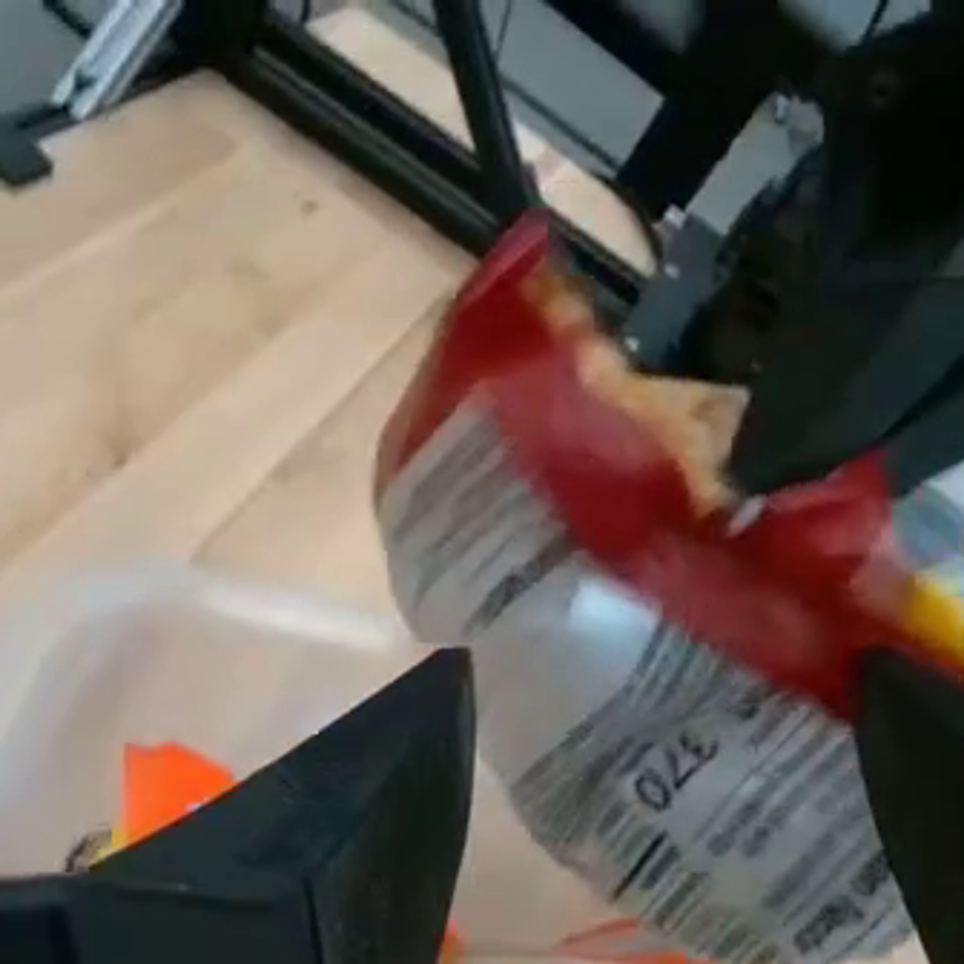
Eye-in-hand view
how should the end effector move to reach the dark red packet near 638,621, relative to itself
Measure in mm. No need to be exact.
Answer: 4 millimeters to the left; 2 millimeters up; 11 millimeters forward
